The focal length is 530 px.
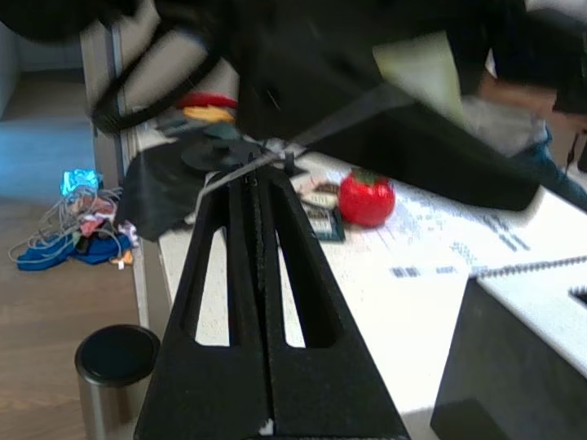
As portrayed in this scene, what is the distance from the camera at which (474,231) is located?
2.545 feet

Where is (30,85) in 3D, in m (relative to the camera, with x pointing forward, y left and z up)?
(4.157, 2.240, 1.149)

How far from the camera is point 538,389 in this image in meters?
0.355

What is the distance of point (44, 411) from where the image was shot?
140.6 cm

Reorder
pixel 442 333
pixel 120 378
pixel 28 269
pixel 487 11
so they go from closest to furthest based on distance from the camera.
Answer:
1. pixel 487 11
2. pixel 442 333
3. pixel 120 378
4. pixel 28 269

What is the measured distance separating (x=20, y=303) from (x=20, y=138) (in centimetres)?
176.3

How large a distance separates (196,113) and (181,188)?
32.3cm

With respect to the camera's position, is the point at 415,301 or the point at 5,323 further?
the point at 5,323

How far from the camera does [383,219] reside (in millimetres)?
770

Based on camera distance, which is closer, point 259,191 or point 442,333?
point 259,191

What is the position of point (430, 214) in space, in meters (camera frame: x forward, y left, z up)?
(0.809, -0.196, 0.009)

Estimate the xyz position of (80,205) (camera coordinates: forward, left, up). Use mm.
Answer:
(2236, 952, 63)

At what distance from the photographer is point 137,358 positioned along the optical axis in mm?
1202

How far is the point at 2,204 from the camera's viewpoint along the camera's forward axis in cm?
239.2

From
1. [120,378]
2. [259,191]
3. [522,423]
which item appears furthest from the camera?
[120,378]

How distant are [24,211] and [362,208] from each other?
2094mm

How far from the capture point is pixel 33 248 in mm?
2020

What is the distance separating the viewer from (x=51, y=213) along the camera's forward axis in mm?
2236

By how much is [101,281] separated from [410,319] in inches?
62.03

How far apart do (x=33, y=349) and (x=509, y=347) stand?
63.10 inches

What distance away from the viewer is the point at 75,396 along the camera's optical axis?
1.457m

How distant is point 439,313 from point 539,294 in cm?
23.1

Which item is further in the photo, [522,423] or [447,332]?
[447,332]
